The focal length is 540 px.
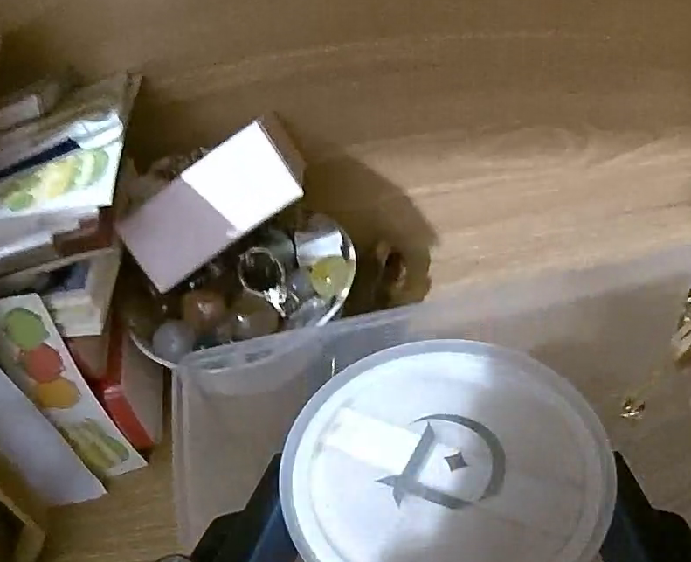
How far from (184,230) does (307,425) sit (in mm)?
123

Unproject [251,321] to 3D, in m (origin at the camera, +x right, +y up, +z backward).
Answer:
(-0.038, -0.015, -0.213)

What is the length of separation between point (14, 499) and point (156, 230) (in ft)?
0.37

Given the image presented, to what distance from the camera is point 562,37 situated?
251mm

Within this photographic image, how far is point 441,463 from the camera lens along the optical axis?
0.308 feet

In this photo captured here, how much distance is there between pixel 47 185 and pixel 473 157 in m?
0.22

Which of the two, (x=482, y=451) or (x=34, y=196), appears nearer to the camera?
(x=482, y=451)

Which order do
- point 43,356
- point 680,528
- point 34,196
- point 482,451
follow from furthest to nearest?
1. point 43,356
2. point 34,196
3. point 482,451
4. point 680,528

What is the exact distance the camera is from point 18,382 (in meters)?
0.18

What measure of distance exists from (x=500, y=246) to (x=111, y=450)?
0.25 metres

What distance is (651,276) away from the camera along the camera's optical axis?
0.20m

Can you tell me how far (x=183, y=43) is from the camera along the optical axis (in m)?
0.22

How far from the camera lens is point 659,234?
31.8 centimetres

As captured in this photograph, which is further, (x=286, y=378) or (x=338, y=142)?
(x=338, y=142)

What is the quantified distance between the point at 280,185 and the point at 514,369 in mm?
123

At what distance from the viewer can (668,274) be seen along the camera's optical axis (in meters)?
0.20

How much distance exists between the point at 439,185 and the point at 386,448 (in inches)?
8.80

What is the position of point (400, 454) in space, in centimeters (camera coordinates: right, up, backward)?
(1.0, -3.2, -9.6)

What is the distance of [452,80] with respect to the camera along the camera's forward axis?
26.1 cm

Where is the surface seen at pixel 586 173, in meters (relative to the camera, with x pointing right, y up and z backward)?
(0.149, 0.071, -0.311)

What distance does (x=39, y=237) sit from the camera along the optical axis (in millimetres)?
147

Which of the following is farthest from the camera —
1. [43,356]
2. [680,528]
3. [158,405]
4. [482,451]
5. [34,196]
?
[158,405]

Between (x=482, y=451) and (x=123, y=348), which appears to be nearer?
(x=482, y=451)
